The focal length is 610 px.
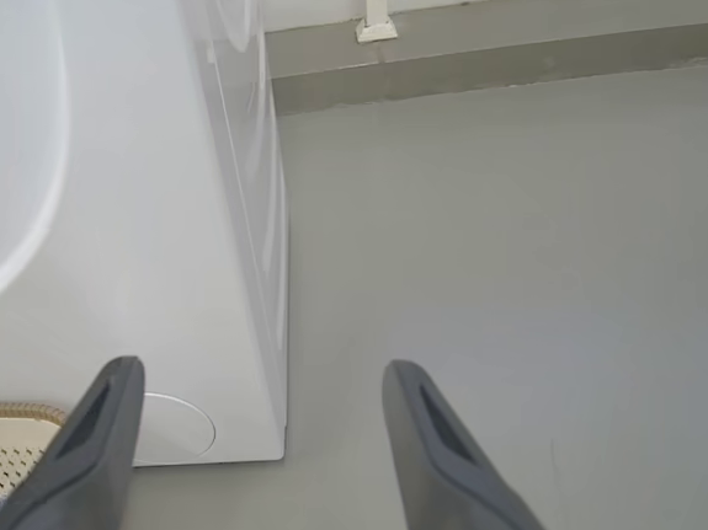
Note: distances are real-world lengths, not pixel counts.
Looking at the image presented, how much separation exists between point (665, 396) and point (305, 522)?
0.338 metres

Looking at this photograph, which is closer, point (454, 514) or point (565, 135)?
point (454, 514)

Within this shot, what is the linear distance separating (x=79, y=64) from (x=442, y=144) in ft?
2.376

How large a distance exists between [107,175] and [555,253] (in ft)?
1.815

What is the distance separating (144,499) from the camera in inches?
20.52

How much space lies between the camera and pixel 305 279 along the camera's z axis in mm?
736

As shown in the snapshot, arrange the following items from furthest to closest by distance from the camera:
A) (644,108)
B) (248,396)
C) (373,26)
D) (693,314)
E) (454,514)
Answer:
(373,26) > (644,108) > (693,314) > (248,396) > (454,514)

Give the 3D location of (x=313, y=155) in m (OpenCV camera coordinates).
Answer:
(-0.064, -0.172, 0.968)

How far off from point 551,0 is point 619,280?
72.7 cm

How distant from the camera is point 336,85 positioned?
41.80 inches

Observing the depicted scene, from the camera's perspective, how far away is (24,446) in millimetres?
461

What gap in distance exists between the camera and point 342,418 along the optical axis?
580 millimetres

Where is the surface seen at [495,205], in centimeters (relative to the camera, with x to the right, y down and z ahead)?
(18.0, -7.4, 82.4)

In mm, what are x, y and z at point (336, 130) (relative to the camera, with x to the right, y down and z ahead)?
(-29, -223, 1026)

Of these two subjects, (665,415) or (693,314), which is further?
(693,314)

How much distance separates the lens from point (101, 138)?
1.042 feet

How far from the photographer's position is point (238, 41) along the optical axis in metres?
0.438

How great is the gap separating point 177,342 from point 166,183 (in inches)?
5.33

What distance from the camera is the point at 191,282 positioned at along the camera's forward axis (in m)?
0.389

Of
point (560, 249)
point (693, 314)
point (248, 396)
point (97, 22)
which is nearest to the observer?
point (97, 22)

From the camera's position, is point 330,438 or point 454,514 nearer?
point 454,514

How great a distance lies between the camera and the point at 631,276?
0.707 m

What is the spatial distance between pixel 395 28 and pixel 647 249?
25.55 inches
